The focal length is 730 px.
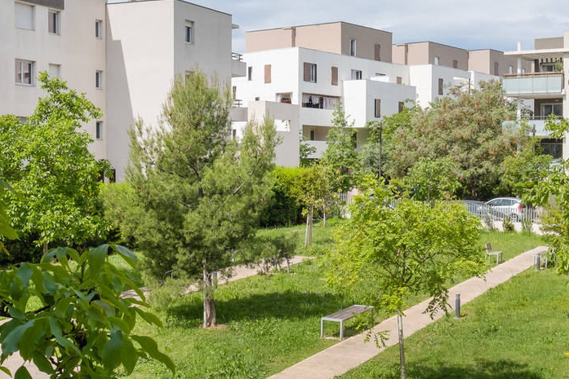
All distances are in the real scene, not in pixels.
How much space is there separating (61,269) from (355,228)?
37.0 ft

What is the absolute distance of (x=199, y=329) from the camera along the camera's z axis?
1834cm

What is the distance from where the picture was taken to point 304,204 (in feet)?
119

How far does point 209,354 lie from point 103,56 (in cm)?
2376

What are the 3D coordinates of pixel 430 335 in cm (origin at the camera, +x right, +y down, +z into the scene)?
(354, 352, 1771)

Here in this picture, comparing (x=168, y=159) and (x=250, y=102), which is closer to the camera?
(x=168, y=159)

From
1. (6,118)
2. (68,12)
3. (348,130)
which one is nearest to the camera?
(6,118)

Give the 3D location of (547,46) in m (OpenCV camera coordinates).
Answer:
(24.24, -13.22, 65.51)

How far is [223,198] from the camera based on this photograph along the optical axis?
1800cm

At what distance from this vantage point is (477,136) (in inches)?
1666

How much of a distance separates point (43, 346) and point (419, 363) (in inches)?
537

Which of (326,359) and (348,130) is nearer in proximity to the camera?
(326,359)

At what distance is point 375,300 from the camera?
13.7 metres

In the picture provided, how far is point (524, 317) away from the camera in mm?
19161

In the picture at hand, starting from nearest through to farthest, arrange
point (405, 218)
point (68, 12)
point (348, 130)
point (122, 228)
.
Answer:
point (405, 218), point (122, 228), point (68, 12), point (348, 130)

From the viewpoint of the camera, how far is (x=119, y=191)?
1845cm

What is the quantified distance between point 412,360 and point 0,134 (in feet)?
41.5

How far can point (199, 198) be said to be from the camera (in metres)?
18.1

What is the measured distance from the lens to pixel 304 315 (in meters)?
19.6

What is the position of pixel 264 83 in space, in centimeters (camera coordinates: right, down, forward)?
(-156, -820, 5629)

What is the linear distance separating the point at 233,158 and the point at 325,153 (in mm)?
30901

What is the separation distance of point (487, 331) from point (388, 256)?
5.59 metres
